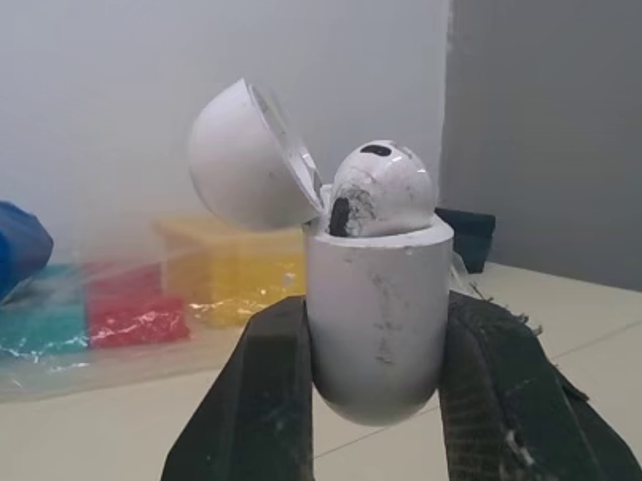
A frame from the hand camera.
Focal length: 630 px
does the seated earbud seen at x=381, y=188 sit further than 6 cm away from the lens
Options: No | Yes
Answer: Yes
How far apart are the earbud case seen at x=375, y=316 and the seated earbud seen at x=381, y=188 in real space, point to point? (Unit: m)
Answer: 0.017 m.
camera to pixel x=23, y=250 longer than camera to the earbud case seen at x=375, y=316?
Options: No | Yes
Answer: Yes
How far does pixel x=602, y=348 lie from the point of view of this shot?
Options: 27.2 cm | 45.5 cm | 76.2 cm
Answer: 45.5 cm
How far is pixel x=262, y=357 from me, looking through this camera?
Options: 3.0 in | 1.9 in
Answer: 3.0 in
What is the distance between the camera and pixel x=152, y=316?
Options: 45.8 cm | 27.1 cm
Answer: 45.8 cm
